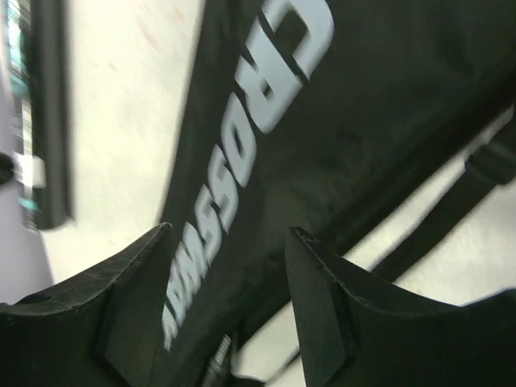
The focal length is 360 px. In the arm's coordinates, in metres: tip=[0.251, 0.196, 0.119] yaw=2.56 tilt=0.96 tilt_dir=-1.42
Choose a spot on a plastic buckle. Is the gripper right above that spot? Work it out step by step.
Plastic buckle: at (495, 164)
Where the gripper would land: (325, 198)
Error right in the image ≈ 0.075 m
Error up in the image ≈ 0.024 m
Image right, in the arm's axes = (cos(yaw), sin(yaw)) = (cos(2.56), sin(2.56)) = (-0.836, 0.549)
Image up, in the arm's axes = (-sin(yaw), cos(yaw)) = (-0.549, -0.836)
Move = error right · image right + error up · image up = 0.075 · (-0.836, 0.549) + 0.024 · (-0.549, -0.836) = (-0.076, 0.021) m
New position = tip + move = (0.251, 0.196) + (-0.076, 0.021) = (0.175, 0.217) m
Distance to move = √((-0.076)² + 0.021²) = 0.079 m
Lined up (within 0.02 m)? 0.079 ≥ 0.02, so no
